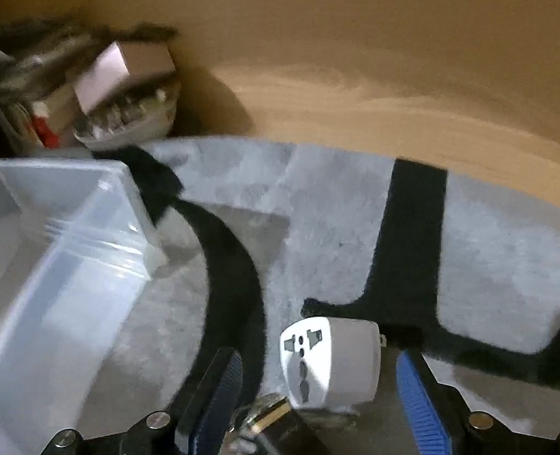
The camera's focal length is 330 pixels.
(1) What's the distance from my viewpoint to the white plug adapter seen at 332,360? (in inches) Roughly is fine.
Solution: 4 in
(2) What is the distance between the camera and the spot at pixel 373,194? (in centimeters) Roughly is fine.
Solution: 23 cm
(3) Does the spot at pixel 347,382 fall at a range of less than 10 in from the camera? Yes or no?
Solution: yes
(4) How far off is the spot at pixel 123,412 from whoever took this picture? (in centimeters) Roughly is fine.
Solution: 14 cm
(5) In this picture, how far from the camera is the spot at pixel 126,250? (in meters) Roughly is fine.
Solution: 0.20 m
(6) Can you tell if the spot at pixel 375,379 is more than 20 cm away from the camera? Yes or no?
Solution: no
